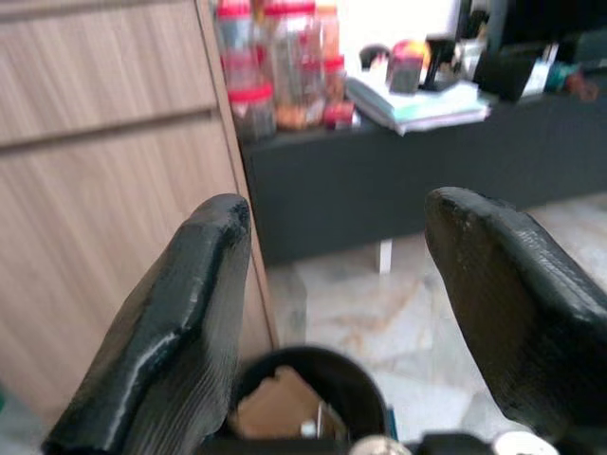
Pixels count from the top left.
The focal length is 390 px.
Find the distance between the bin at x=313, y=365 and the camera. around 0.777m
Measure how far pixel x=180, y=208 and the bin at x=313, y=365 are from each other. around 0.404m
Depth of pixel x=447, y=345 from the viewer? around 1.040m
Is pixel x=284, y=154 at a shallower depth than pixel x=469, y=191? no
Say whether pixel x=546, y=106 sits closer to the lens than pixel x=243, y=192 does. no
